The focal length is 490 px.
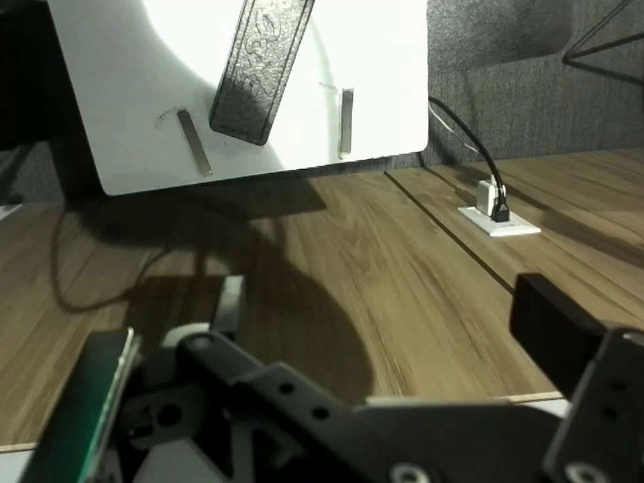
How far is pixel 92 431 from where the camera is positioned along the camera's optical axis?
8.2 cm

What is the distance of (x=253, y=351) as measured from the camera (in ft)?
1.778

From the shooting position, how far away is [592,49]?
1208 mm

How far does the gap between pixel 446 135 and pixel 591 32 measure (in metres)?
0.394

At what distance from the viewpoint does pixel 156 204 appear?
1.113m

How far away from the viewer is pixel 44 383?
50.9 cm

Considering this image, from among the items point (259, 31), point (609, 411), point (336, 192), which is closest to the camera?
point (609, 411)

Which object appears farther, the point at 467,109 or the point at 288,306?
the point at 467,109

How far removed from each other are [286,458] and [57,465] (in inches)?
1.45

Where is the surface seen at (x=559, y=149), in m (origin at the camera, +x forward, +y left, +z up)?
(1.296, -0.603, 0.234)

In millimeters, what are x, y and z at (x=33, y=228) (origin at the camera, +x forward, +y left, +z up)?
(1009, 611, 28)

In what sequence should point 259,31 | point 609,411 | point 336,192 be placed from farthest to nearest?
point 336,192, point 259,31, point 609,411

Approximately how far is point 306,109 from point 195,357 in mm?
348

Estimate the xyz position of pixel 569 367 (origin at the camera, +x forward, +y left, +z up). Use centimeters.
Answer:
(13.4, -6.5, -3.3)

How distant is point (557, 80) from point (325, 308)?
95.8 cm

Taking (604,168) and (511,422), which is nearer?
(511,422)

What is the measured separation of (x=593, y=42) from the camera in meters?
1.203

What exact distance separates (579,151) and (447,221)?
24.61 inches

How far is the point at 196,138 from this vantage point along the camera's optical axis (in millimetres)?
431

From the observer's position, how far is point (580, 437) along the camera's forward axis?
79 millimetres

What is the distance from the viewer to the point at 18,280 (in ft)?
2.498

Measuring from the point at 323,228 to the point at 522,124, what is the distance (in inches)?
26.83

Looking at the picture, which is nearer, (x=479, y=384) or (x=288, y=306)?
(x=479, y=384)
